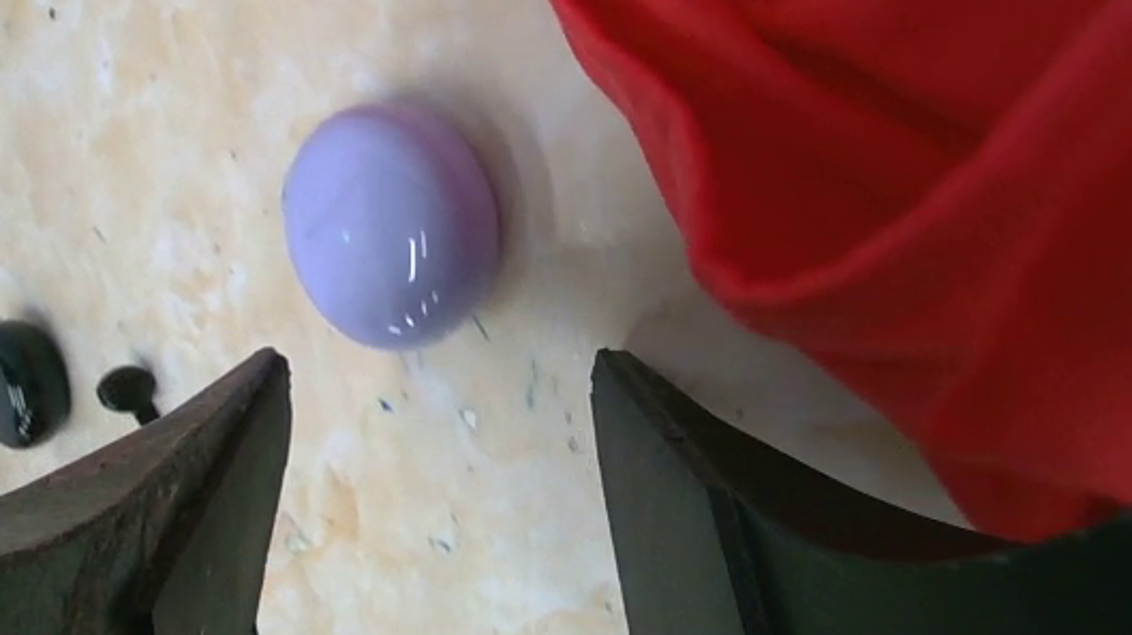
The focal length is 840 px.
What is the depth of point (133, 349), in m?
0.270
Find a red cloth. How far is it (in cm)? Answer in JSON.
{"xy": [812, 16], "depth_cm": 9.8}
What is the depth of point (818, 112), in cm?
10.1
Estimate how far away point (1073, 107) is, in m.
0.072
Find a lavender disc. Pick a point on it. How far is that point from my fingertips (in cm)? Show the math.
Where the fingertips would meet: at (447, 369), depth ≈ 14.9 cm
Lavender disc: at (388, 251), depth ≈ 15.6 cm
Ahead = object depth - fingertip depth = 15.6 - 14.9 = 0.7 cm
Right of the fingertips ≈ -1.1 cm
Down from the fingertips ≈ -2.1 cm
Distance = √(ahead² + right² + down²) = √(0.7² + (-1.1)² + (-2.1)²) = 2.5 cm
